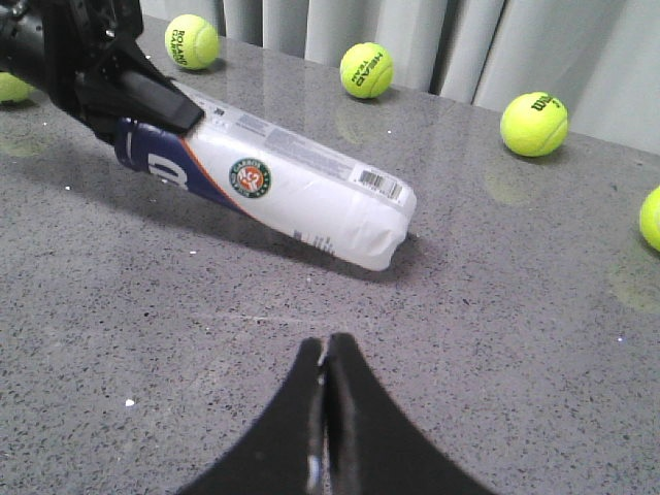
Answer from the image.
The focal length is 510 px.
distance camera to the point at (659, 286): 0.41 m
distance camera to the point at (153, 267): 0.38 m
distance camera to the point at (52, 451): 0.27 m
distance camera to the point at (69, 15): 0.31 m
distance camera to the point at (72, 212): 0.42 m
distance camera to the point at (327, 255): 0.41 m
